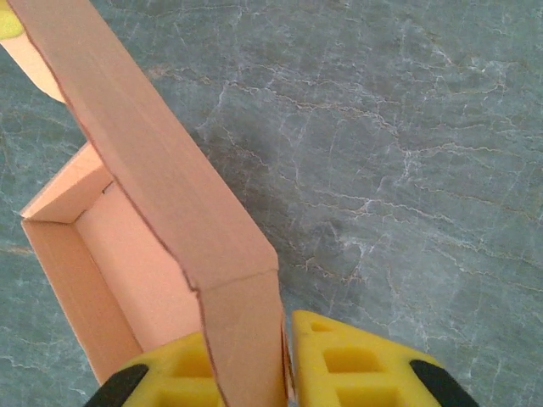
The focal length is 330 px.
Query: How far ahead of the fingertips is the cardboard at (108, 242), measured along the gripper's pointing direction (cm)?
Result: 12.1 centimetres
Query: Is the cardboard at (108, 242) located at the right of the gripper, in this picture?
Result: no
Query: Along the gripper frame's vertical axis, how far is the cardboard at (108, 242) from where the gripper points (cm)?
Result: down by 5.1 centimetres
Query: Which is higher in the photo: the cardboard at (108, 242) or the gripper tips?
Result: the cardboard at (108, 242)
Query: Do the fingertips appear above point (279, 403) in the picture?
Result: yes
